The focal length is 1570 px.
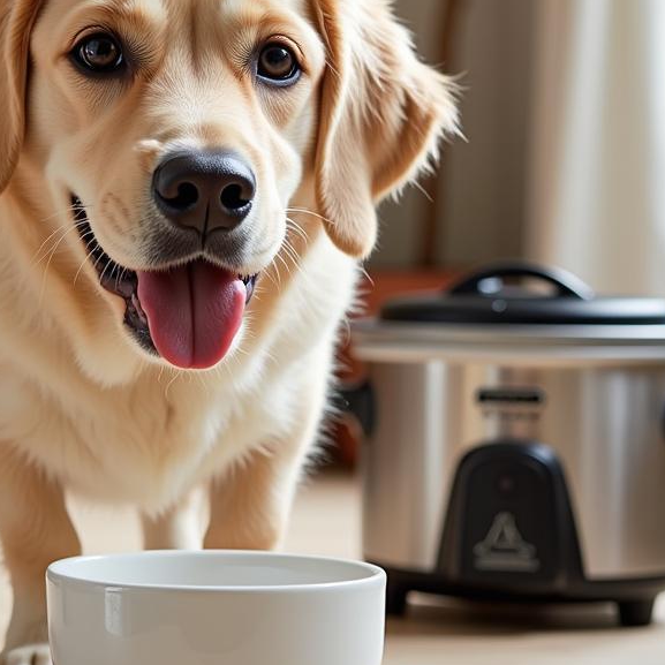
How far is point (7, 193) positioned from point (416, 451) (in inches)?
28.9

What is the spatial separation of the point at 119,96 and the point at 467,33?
3.35m

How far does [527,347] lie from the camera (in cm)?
197

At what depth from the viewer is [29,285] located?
1.50m

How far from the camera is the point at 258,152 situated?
4.39 ft

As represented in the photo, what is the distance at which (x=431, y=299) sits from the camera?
81.0 inches

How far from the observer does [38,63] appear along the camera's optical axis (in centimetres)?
148

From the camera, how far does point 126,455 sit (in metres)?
1.52

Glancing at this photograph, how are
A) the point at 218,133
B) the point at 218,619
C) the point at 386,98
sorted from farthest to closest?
the point at 386,98
the point at 218,133
the point at 218,619

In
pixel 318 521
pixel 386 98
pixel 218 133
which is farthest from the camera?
pixel 318 521

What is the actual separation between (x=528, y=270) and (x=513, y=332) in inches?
4.5

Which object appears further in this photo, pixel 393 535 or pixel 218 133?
pixel 393 535

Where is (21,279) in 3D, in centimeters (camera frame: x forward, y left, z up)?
(151, 30, 5)

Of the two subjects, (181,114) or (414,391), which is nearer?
(181,114)

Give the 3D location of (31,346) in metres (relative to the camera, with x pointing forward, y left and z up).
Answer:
(1.50, 0.29, -0.01)

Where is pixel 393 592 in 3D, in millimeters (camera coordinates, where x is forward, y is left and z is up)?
(2031, -78, -334)

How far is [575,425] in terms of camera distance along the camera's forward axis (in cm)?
198

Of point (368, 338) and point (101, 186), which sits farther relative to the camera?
point (368, 338)

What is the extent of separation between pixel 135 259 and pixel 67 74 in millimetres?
228

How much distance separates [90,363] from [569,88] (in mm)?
2347

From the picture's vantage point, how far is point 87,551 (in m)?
2.46

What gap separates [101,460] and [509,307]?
665 millimetres

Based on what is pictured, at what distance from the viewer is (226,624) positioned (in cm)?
110
